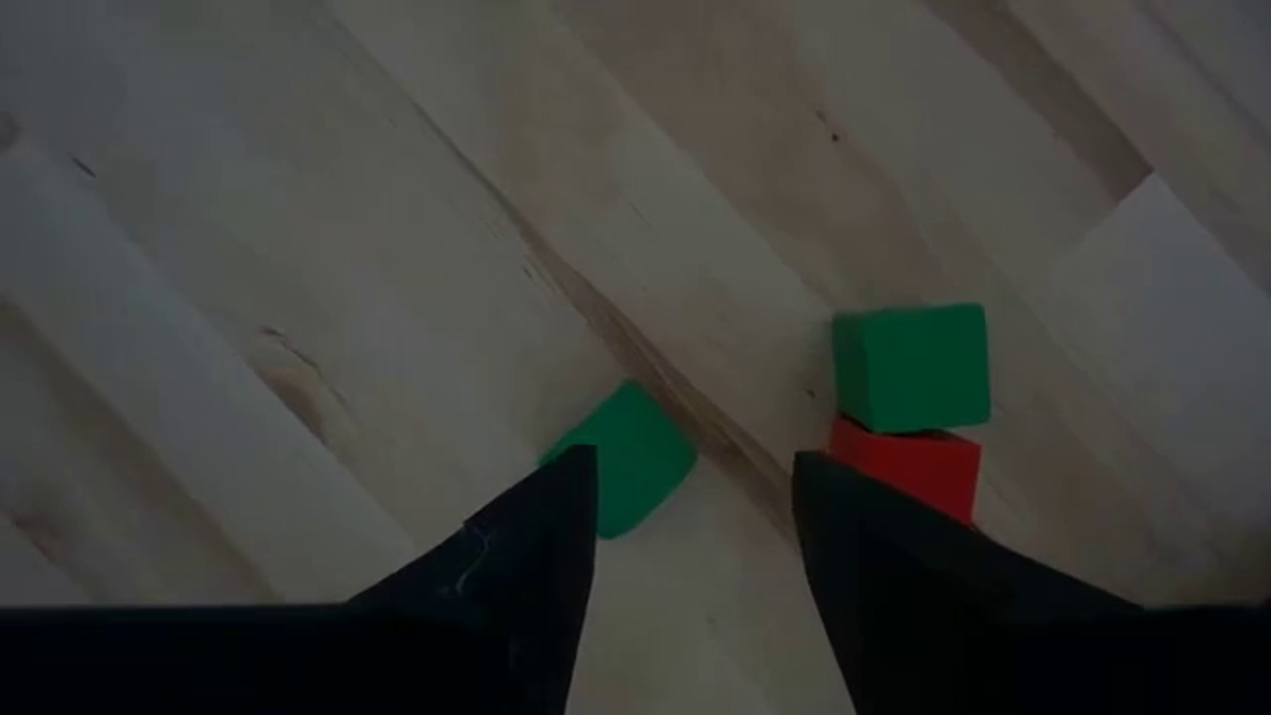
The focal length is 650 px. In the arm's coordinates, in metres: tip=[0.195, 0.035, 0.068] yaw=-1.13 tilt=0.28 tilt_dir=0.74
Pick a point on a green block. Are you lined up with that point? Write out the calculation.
Green block: at (626, 455)
Where the gripper would land: (699, 397)
Offset right in the picture ≈ -0.020 m
Offset up in the picture ≈ -0.014 m
Picture right, in the arm's axes = (cos(yaw), sin(yaw)) = (cos(-1.13), sin(-1.13)) = (0.427, -0.904)
Picture up, in the arm's axes = (-sin(yaw), cos(yaw)) = (0.904, 0.427)
Move = offset right × picture right + offset up × picture up = -0.020 × (0.427, -0.904) + (-0.014) × (0.904, 0.427) = (-0.021, 0.012) m
Target = tip + move = (0.195, 0.035) + (-0.021, 0.012) = (0.174, 0.047) m
Distance to move = √((-0.021)² + 0.012²) = 0.024 m
Lined up (within 0.02 m)? 0.024 ≥ 0.02, so no
